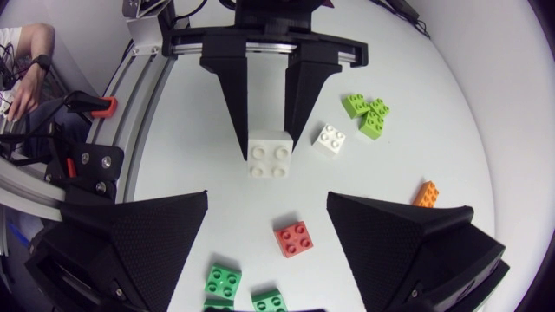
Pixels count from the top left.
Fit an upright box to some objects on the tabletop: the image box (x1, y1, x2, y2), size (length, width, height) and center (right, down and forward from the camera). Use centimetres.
- green toy brick: [359, 111, 383, 140], [3.5, 3.3, 2.3], [14.2, -4.5, 27.3] cm
- lime green toy brick: [342, 94, 370, 119], [3.4, 3.2, 2.3], [12.0, -7.3, 28.0] cm

